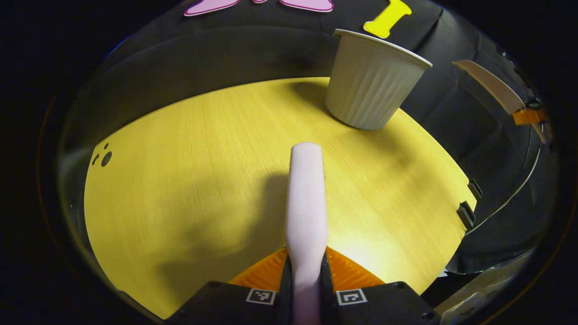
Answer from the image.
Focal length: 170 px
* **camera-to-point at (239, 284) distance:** 0.071 m.
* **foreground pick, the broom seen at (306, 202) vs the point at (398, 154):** The broom seen at (306, 202).
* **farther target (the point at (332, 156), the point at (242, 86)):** The point at (242, 86).
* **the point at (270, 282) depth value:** 0.075 m.
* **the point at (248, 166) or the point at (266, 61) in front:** The point at (248, 166).
